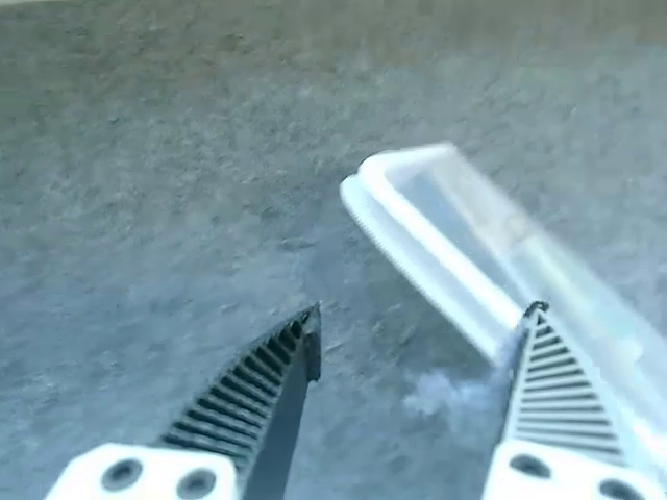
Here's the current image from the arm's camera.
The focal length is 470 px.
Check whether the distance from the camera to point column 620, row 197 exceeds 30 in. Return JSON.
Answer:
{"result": false}
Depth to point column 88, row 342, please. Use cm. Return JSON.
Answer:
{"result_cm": 26.8}
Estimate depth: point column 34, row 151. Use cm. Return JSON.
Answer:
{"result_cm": 32.2}
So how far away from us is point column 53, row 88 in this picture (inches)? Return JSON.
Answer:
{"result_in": 13.6}
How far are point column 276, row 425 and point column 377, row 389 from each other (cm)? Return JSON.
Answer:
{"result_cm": 17.3}
